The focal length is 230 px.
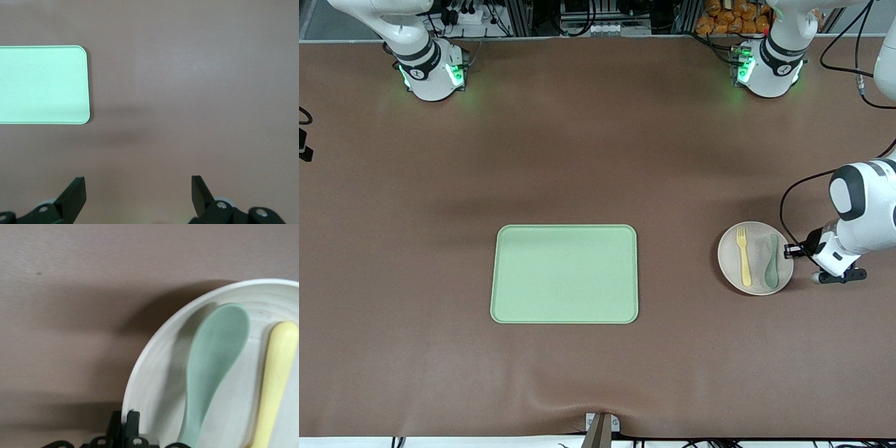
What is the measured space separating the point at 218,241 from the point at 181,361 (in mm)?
84

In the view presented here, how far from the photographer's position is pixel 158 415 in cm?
16.7

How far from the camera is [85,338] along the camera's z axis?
15.0cm

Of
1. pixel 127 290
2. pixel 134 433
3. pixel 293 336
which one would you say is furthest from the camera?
pixel 293 336

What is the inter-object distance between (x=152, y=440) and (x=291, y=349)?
4.84 inches

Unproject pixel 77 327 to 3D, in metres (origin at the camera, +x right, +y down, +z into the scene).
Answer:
(-0.047, -0.005, 0.148)

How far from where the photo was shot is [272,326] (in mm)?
170

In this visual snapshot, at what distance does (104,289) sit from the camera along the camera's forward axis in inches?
5.78

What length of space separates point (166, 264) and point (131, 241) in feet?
0.088

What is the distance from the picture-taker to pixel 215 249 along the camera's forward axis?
0.157 meters

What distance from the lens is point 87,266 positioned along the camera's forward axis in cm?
14.2

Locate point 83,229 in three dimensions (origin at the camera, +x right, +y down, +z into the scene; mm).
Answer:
(-40, -63, 137)

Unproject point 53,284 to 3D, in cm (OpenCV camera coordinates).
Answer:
(-5.9, -3.2, 13.9)

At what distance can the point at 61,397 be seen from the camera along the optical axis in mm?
154

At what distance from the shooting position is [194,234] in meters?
0.152

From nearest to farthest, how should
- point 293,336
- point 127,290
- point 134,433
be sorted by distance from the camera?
point 134,433, point 127,290, point 293,336

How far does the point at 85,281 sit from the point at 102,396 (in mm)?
80

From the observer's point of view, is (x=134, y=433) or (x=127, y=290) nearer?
(x=134, y=433)

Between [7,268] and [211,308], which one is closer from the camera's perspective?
[7,268]

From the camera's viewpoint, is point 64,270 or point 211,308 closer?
point 64,270

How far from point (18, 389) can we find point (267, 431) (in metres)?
0.193

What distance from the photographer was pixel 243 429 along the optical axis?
0.186 metres

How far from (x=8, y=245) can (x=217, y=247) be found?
0.130 metres
